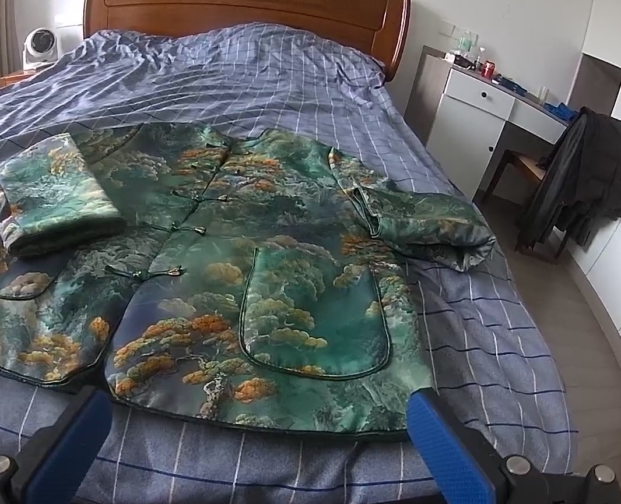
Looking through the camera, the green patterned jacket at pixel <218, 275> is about 0.33 meters away.
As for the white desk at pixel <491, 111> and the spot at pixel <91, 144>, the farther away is the white desk at pixel <491, 111>.
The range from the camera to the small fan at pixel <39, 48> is 1.51 meters.
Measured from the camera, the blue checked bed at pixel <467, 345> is 0.39 meters away.
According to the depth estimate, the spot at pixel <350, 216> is 0.51 meters from the camera.
